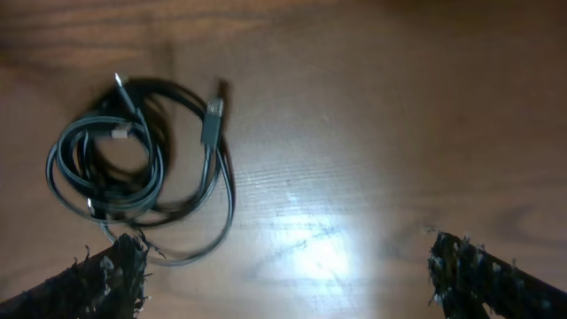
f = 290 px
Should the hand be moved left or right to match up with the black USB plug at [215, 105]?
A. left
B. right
A.

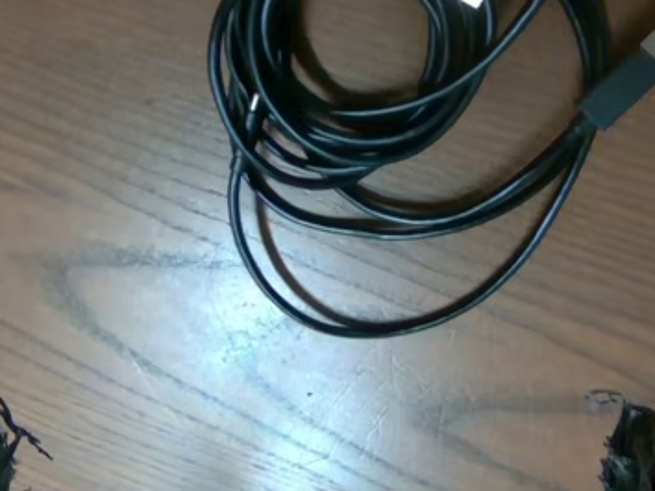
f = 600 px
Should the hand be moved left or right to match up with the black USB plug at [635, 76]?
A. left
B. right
B.

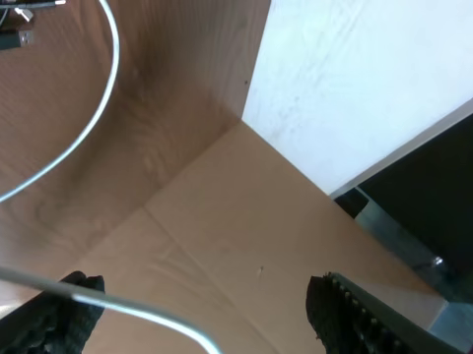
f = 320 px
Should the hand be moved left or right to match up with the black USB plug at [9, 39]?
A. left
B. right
A.

